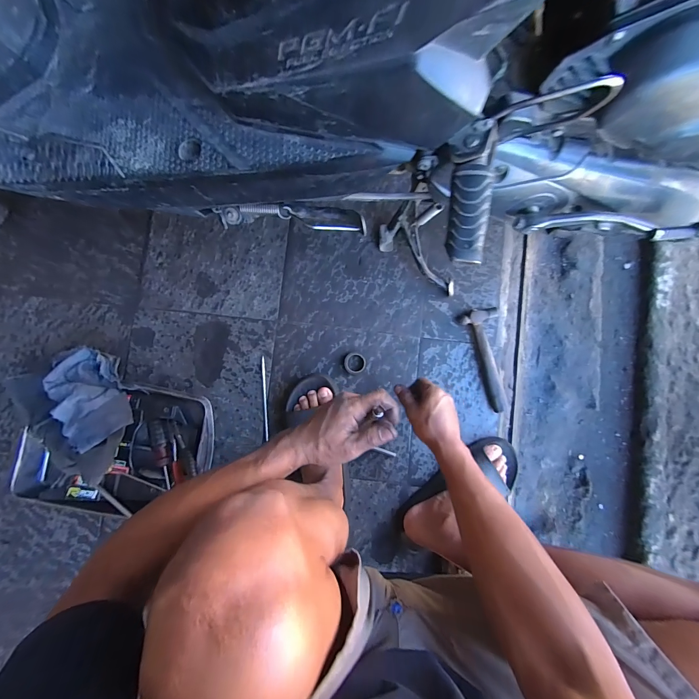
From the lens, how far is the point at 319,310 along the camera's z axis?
65.3cm

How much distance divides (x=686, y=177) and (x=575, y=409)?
0.466 m

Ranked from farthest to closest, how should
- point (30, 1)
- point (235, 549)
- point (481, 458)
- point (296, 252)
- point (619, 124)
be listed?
1. point (296, 252)
2. point (481, 458)
3. point (30, 1)
4. point (619, 124)
5. point (235, 549)

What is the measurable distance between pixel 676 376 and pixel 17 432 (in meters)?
1.339

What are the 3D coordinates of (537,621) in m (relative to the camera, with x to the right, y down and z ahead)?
(0.173, 0.251, 0.289)

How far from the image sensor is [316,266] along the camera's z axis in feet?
2.165

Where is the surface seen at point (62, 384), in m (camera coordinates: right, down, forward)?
(-0.521, 0.063, 0.569)

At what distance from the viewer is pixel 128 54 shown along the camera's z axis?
35.5 cm

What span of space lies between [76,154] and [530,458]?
2.925ft

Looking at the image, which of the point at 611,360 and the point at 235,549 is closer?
the point at 235,549

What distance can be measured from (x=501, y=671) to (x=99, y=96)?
78.4 cm

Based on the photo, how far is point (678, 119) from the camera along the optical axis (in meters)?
0.259

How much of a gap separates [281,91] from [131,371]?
60.7 centimetres

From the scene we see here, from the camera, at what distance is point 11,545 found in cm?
61.6

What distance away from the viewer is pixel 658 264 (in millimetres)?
691

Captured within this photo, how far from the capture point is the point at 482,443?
62.8 centimetres

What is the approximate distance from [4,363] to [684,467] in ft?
4.693

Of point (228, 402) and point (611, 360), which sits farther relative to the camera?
point (611, 360)

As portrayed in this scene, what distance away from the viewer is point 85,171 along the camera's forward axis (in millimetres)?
356

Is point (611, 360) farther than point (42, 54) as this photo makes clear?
Yes

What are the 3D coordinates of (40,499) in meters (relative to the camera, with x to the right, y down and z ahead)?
(-0.565, 0.275, 0.573)

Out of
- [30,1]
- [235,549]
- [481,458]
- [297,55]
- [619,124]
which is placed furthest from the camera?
[481,458]

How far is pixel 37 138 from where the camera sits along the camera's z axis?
37.1 cm
